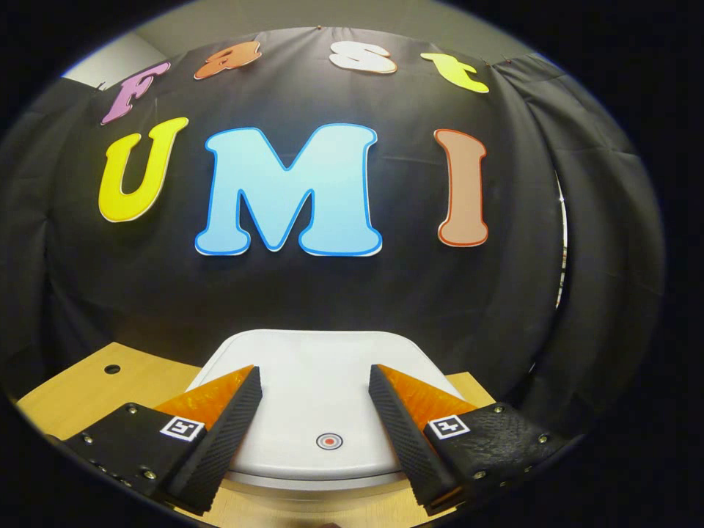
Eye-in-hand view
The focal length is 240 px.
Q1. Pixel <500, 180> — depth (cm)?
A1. Depth: 45.8 cm.

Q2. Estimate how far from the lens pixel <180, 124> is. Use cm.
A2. About 34.2 cm from the camera.

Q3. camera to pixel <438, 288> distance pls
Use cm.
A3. About 48.1 cm from the camera.

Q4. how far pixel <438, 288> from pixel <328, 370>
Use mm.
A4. Somewhere around 370 mm.

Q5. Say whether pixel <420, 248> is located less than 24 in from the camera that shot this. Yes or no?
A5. yes

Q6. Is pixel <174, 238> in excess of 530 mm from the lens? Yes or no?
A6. no

